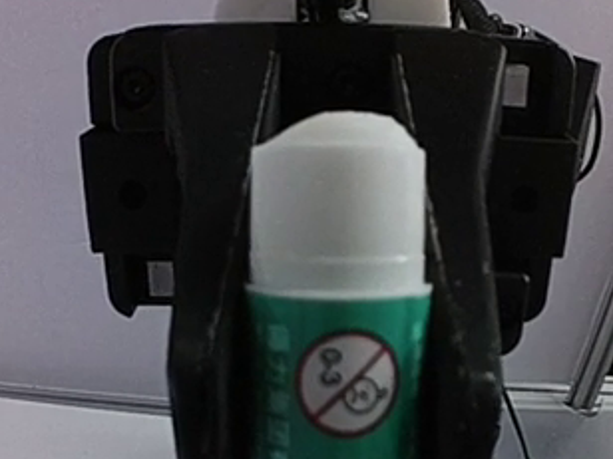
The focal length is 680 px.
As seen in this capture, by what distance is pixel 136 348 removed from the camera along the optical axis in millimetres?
796

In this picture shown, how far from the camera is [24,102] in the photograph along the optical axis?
66.7 cm

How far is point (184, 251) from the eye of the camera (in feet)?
0.236

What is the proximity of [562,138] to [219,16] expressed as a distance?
8.0 centimetres

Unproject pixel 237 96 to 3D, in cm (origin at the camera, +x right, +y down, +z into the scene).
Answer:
(-1.0, -1.9, 9.6)

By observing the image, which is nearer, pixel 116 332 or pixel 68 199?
pixel 68 199

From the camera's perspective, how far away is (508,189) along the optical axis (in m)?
0.141

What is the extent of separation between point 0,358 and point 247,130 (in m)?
0.818

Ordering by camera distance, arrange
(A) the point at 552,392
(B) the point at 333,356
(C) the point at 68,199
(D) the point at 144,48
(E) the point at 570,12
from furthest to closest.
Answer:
1. (A) the point at 552,392
2. (C) the point at 68,199
3. (E) the point at 570,12
4. (D) the point at 144,48
5. (B) the point at 333,356

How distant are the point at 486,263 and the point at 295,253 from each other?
2.3cm

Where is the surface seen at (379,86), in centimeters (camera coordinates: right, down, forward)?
(1.3, -2.6, 12.2)

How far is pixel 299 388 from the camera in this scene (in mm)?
62

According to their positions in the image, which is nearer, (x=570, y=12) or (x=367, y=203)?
(x=367, y=203)

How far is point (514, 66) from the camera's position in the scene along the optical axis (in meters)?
0.140

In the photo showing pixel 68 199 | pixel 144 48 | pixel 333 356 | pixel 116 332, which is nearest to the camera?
pixel 333 356

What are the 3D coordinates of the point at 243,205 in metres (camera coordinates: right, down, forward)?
(-0.007, -0.003, 0.076)

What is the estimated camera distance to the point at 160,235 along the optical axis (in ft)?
0.467

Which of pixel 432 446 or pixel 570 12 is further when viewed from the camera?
pixel 570 12

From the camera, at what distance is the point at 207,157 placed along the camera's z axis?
0.085 m

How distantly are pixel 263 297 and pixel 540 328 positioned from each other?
830 mm

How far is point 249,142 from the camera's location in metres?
0.087

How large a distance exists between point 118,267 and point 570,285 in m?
0.753

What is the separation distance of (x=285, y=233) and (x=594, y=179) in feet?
2.494
